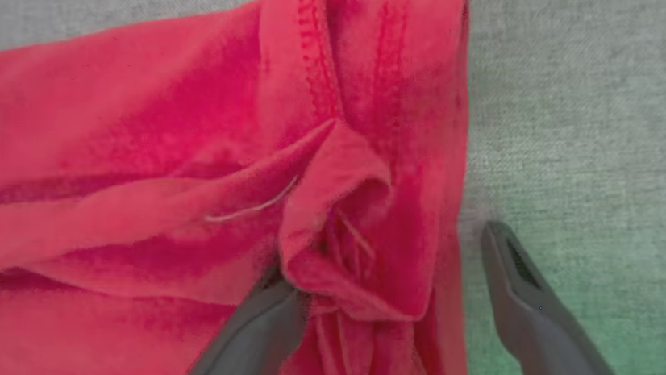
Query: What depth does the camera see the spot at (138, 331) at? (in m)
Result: approx. 0.115 metres
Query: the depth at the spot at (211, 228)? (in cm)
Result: approx. 10.5 centimetres
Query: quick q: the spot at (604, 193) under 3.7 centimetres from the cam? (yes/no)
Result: no
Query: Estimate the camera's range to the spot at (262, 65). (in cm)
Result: approx. 9.6 centimetres
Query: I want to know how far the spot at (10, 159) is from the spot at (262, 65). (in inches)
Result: approx. 3.3 inches
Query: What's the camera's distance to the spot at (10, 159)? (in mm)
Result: approx. 127 millimetres
